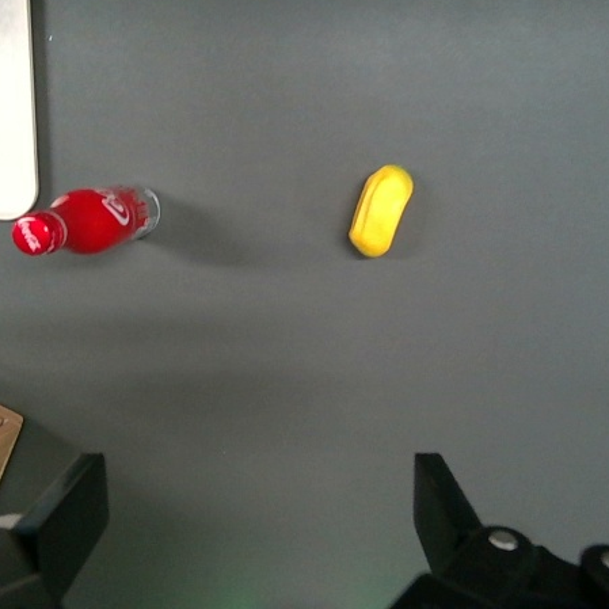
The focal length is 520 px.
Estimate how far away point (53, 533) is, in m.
0.110
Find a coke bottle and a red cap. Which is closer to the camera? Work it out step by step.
Coke bottle: pixel (86, 221), depth ≈ 37.9 cm
Red cap: pixel (38, 232), depth ≈ 33.5 cm
Compare the depths: 33.5 < 37.9
Closer: red cap
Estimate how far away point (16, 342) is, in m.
0.548
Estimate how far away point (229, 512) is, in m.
0.577
